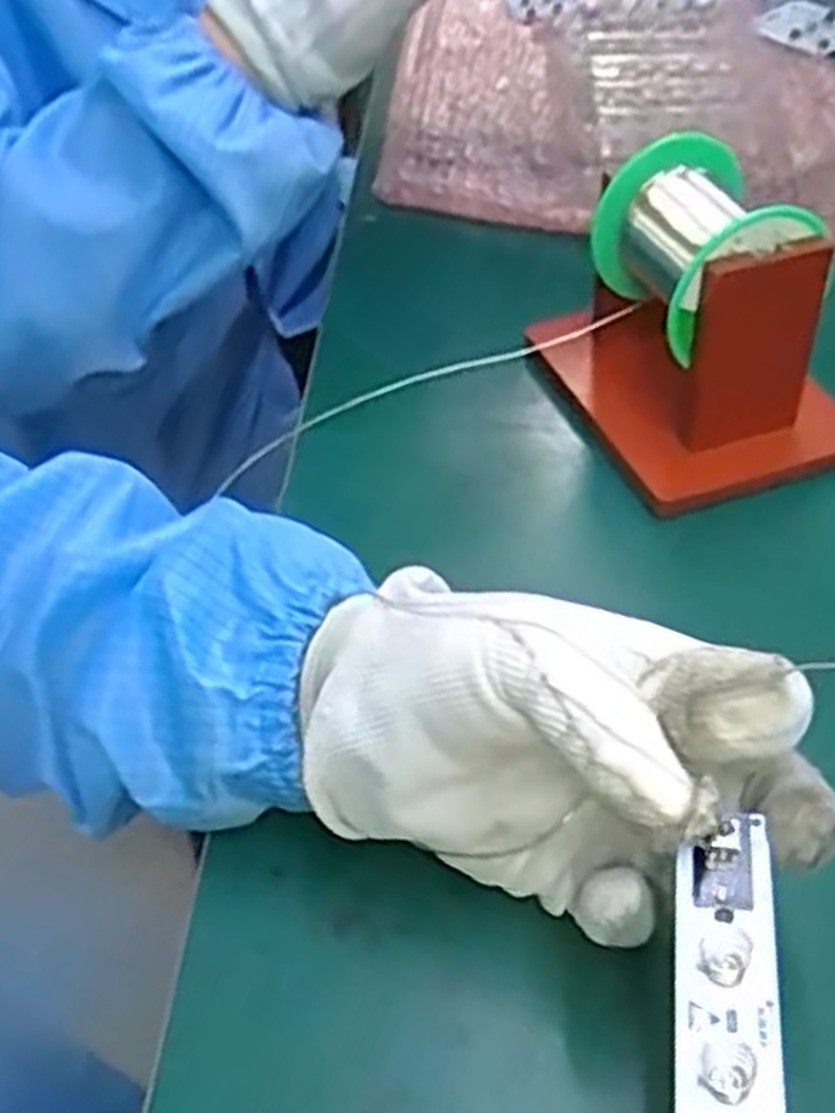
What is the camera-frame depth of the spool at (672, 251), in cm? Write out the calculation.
Opposite edges: (670, 356), (820, 218)
True size across the view ≈ 8.1 cm
Size in pixels = √((820 - 670)² + (356 - 218)²) = 204 px
Focal length ≈ 1080 px
Distance = focal length × true size / size in pixels = 1080 × 8.1 / 204 = 42.9 cm
